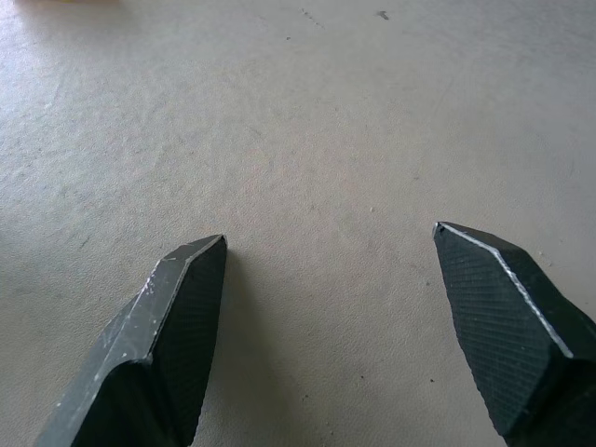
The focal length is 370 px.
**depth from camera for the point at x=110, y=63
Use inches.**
6 inches.

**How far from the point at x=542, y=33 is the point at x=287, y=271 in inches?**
8 inches.

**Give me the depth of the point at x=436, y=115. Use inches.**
6 inches.

